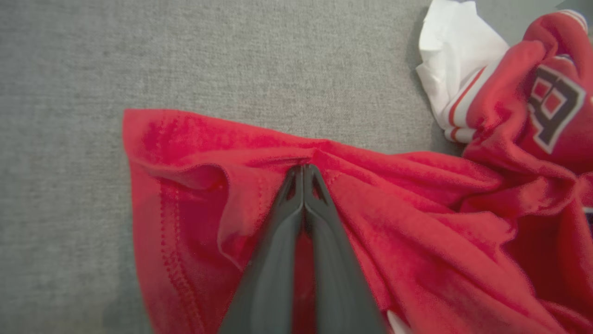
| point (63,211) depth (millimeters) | 74 |
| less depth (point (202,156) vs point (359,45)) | point (202,156) |
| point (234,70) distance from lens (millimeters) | 104 |
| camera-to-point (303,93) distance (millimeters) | 114 |
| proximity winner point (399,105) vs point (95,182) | point (95,182) |
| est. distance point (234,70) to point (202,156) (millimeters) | 44 |
